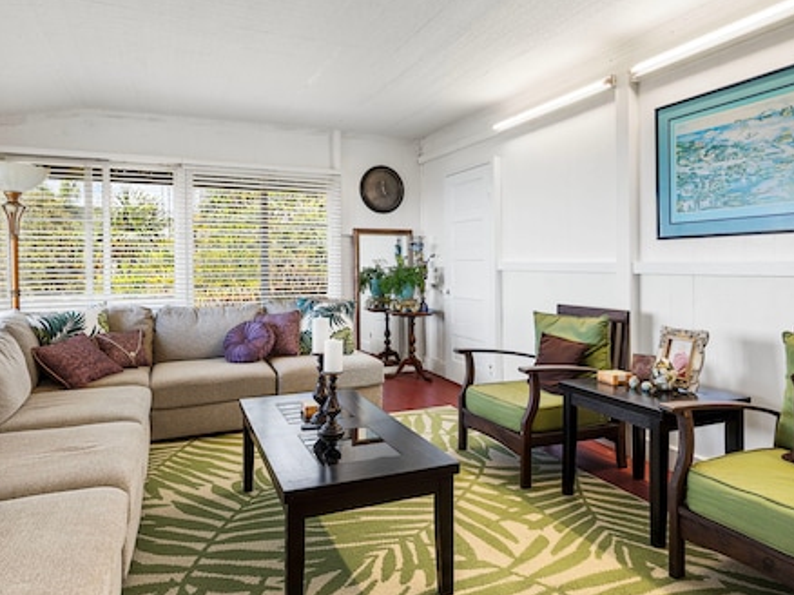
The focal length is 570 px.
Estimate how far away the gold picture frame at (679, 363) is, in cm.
284.8
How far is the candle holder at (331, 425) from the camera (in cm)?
232.0
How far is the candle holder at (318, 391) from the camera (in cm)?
254.3
